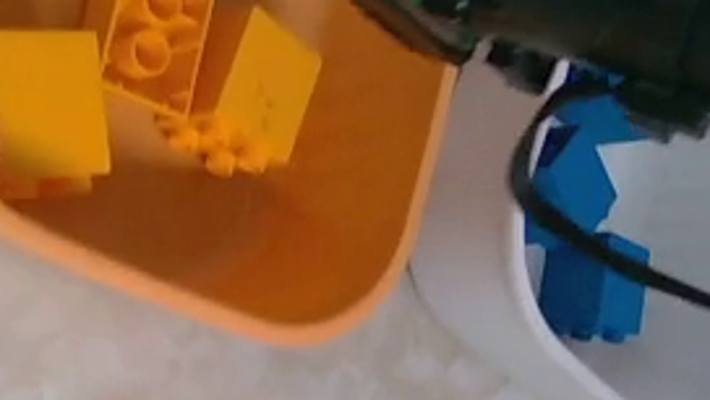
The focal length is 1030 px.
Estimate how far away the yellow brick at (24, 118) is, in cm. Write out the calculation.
Real size ≈ 4.3 cm
Edge pixels: (15, 30), (33, 197)
Apparent size = √((33 - 15)² + (197 - 30)²) = 168 px
Distance = focal length · real size / apparent size = 1030 · 4.3 / 168 = 26.4 cm
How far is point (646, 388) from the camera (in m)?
0.439
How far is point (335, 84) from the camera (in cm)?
35.4
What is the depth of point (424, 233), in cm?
38.8
